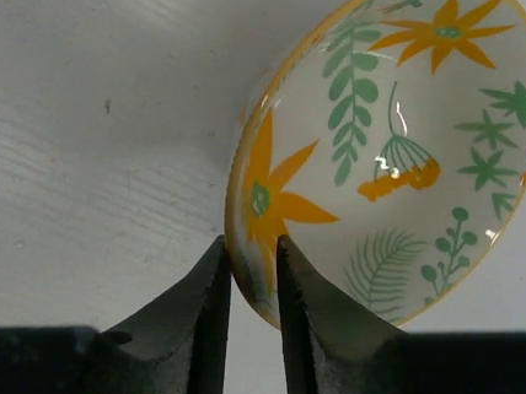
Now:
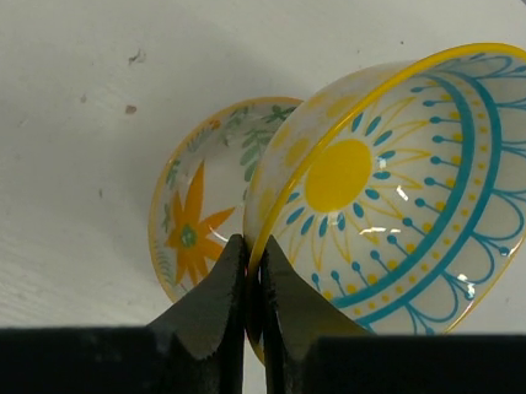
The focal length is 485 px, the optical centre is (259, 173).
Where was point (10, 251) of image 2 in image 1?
out of view
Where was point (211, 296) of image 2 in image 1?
on the gripper
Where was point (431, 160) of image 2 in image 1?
out of view
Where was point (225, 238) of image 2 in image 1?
[291, 184]
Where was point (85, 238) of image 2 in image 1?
[85, 172]
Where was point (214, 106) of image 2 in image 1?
out of view
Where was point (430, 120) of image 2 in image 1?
out of view
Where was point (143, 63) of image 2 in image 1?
out of view
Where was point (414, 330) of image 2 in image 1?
on the gripper
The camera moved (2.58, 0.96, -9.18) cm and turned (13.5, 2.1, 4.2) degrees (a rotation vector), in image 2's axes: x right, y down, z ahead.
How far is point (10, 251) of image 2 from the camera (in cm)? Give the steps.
In image 1: out of view, so can't triangulate
Depth ≈ 24.5 cm
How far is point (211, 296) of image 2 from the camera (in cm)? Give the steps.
In image 1: it moves with the camera, so can't triangulate
Depth ≈ 9.2 cm
